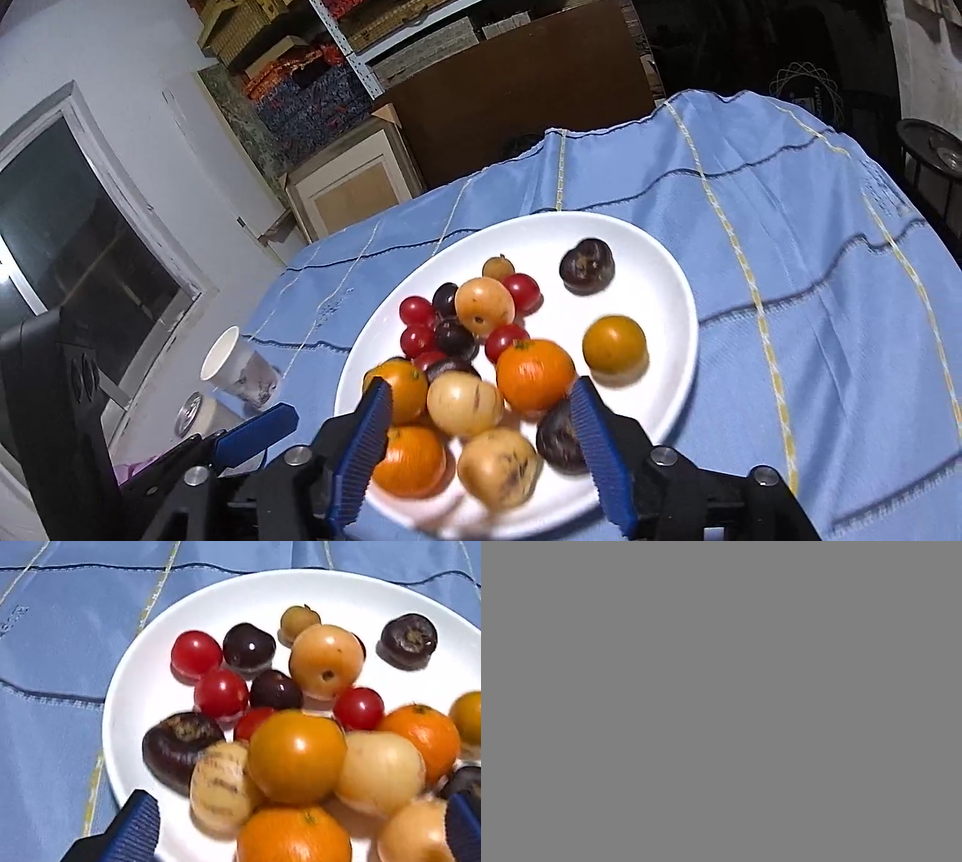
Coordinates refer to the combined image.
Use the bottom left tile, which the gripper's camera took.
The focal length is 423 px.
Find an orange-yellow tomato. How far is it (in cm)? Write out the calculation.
Pixel: (298, 758)
Endpoints: (247, 747), (341, 771)
Apparent span = √((341 − 247)² + (771 − 747)²) = 97 px
Real span ≈ 3.8 cm
Depth = focal length × real span ÷ apparent span = 423 × 3.8 ÷ 97 = 16.6 cm
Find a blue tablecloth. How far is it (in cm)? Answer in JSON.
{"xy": [20, 660], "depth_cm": 26.3}
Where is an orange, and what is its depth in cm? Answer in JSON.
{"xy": [294, 857], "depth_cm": 14.8}
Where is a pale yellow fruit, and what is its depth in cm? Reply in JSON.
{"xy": [416, 845], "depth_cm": 16.3}
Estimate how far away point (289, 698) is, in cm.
22.9
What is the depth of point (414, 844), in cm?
16.3
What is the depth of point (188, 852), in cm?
16.8
